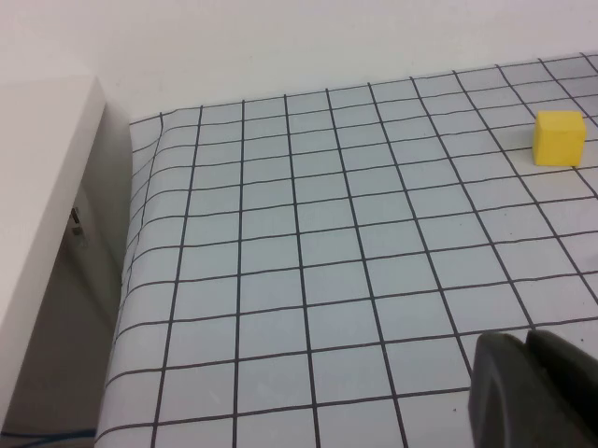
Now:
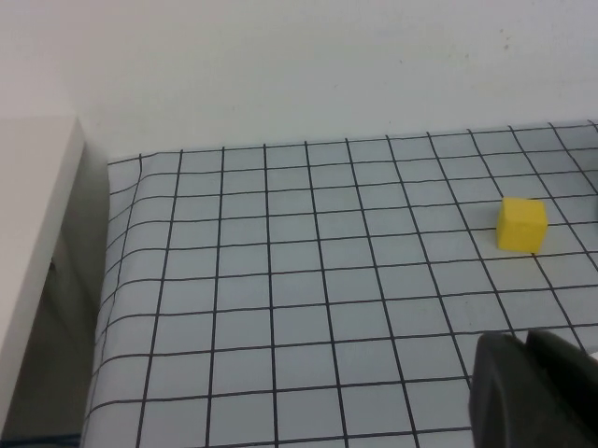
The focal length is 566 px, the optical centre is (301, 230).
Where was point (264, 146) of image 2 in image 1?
[285, 95]
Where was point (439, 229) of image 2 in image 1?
[471, 153]
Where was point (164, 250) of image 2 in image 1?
[188, 192]
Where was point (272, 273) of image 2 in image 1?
[298, 204]
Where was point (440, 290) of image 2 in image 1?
[476, 206]
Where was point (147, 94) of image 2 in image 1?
[163, 48]
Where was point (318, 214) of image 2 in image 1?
[342, 150]
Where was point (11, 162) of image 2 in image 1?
[33, 119]
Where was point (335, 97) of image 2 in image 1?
[354, 37]
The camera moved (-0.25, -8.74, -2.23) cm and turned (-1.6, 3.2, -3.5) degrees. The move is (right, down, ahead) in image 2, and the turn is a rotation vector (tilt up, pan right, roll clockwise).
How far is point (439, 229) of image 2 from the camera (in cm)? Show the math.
Same point in image 1: (471, 153)
Lens distortion: small
With the camera's turn undone = (471, 153) rotated by (1.6, -3.2, 3.5) degrees = (442, 148)
Parallax in y = 148 - 229 = -81 px
Pixels from centre = 148 - 230 = -82 px
Depth = (focal length · move down - pixels from centre · move ahead) / parallax = (566 · (-8.74) - (-82) · (-2.23)) / (-81) = (-4946.84 - 182.86) / (-81) = -5129.7 / (-81) = 63.3 cm
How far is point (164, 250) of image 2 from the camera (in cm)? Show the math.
Same point in image 1: (188, 192)
Lens distortion: small
With the camera's turn undone = (188, 192) rotated by (1.6, -3.2, 3.5) degrees = (157, 168)
Parallax in y = 168 - 250 = -82 px
Pixels from centre = 168 - 230 = -62 px
Depth = (focal length · move down - pixels from centre · move ahead) / parallax = (566 · (-8.74) - (-62) · (-2.23)) / (-82) = (-4946.84 - 138.26) / (-82) = -5085.1 / (-82) = 62.0 cm
